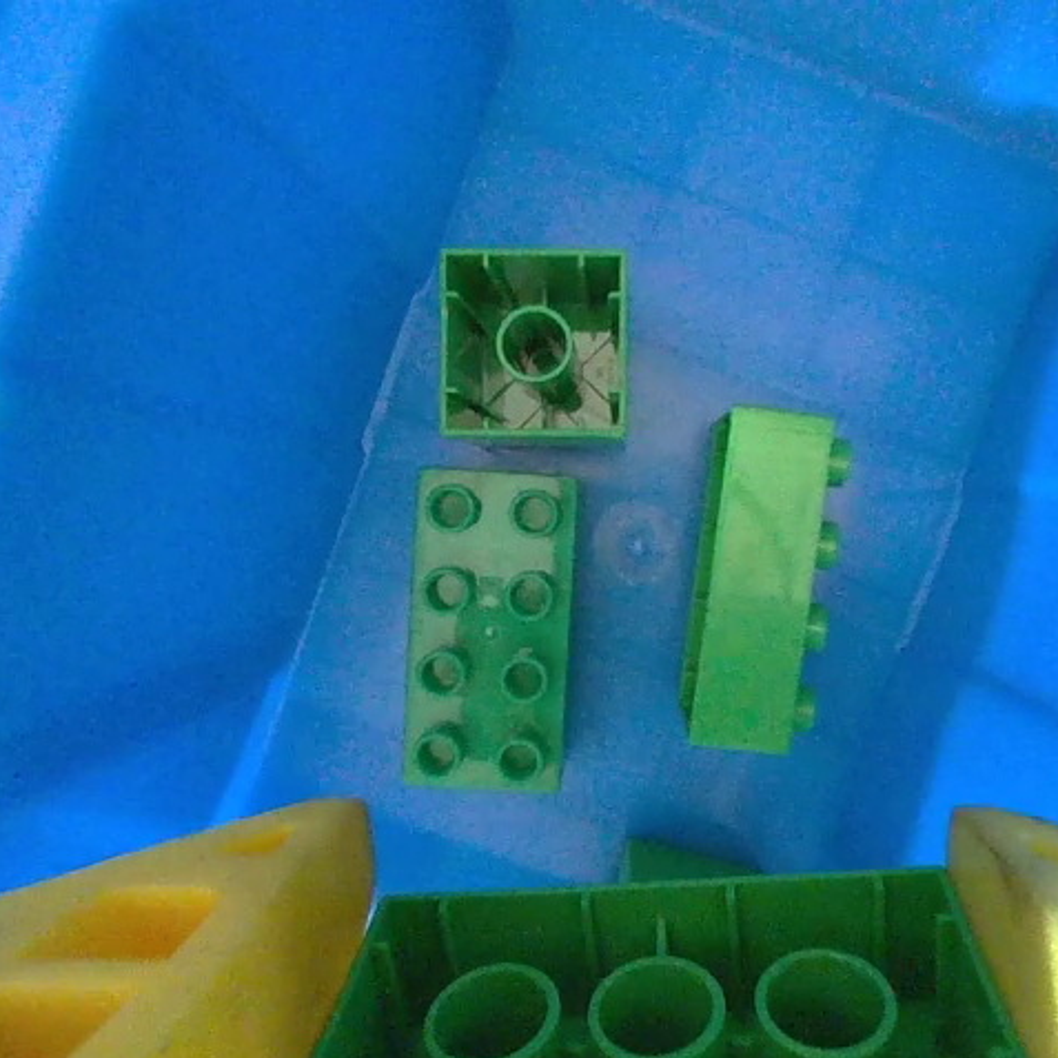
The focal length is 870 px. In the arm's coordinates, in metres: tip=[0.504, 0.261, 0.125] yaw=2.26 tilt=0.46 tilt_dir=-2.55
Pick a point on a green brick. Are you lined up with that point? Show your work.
Green brick: pixel (664, 999)
Going straight down, the gripper lands at: (660, 844)
Gap right in the picture ~ -0.001 m
Gap up in the picture ~ -0.007 m
Picture right, in the arm's axes = (cos(yaw), sin(yaw)) = (cos(2.26), sin(2.26)) = (-0.636, 0.772)
Picture up, in the arm's axes = (-sin(yaw), cos(yaw)) = (-0.772, -0.636)
Move = gap right * picture right + gap up * picture up = -0.001 * (-0.636, 0.772) + (-0.007) * (-0.772, -0.636) = (0.006, 0.004) m
Goal = tip + move = (0.504, 0.261) + (0.006, 0.004) = (0.510, 0.265) m
Length of the move = sqrt(0.006**2 + 0.004**2) = 0.007 m
Lined up (within 0.02 m)? 0.007 < 0.02, so yes
